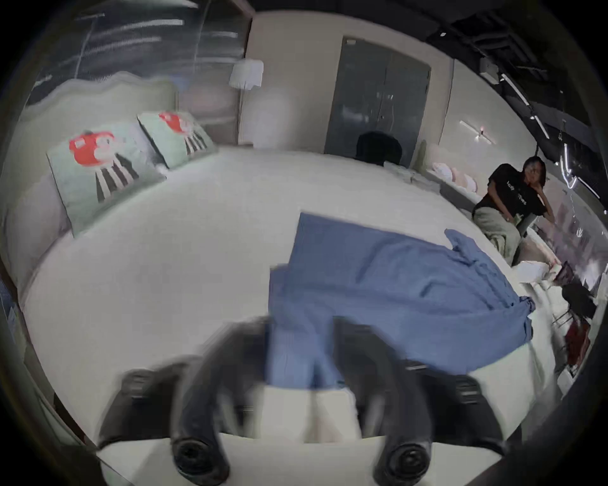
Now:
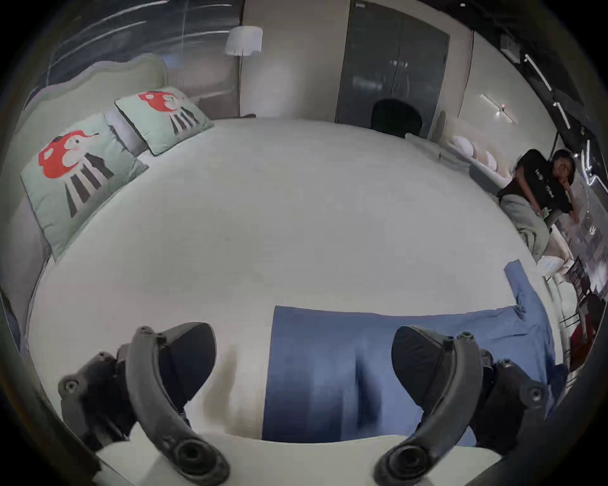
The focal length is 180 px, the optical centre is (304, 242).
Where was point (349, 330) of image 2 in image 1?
[321, 271]
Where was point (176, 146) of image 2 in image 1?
[187, 164]
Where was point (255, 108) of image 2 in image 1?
[252, 138]
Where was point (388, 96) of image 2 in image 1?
[372, 128]
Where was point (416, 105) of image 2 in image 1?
[399, 136]
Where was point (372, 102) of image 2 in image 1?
[358, 135]
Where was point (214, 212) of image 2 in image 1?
[230, 209]
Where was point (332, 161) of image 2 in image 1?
[316, 183]
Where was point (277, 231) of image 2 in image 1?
[275, 221]
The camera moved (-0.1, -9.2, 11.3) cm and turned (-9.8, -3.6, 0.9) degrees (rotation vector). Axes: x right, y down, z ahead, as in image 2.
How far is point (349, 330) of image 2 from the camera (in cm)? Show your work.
Match in image 1: (321, 271)
Lens distortion: too large to triangulate
Depth by eye ≈ 16.5 cm
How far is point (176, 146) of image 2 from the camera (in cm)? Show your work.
Match in image 1: (187, 164)
Lens distortion: too large to triangulate
Depth by eye ≈ 55.5 cm
